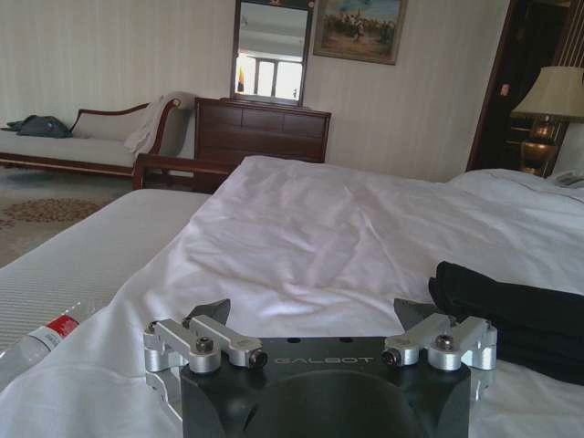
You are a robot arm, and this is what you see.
### Which one is closer up, the point at (171, 173) or the point at (136, 222)? Reply in plain English.
It looks like the point at (136, 222) is nearer.

### distance from camera to the point at (72, 84)? Reply in plain English.
Maybe 3.36 m.

### The point at (537, 145) is how far from the camera? Reply in plain English.
Roughly 2.40 m.

### How far is the point at (136, 222) to the point at (537, 145)? Reply in plain English.
2.53 m or so.

### From where the camera sits, does the point at (345, 19) lie nearer than the point at (122, 256)?
no

